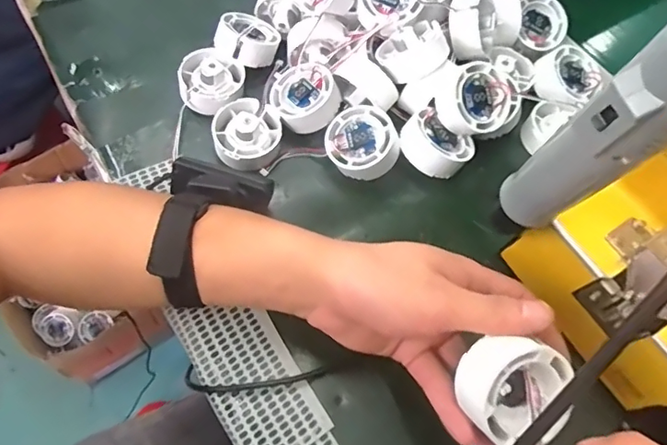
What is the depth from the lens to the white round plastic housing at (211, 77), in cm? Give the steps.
Opposite edges: (211, 47), (211, 116)
Physical size across the line of sight ≈ 5.8 cm
Size in pixels = 116 − 47 = 69 px
Focal length ≈ 510 px
Depth = focal length × physical size ÷ size in pixels = 510 × 5.8 ÷ 69 = 42.9 cm
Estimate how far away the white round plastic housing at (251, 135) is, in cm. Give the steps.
Opposite edges: (246, 97), (246, 171)
Physical size across the line of sight ≈ 5.9 cm
Size in pixels = 171 − 97 = 74 px
Depth = focal length × physical size ÷ size in pixels = 510 × 5.9 ÷ 74 = 40.7 cm
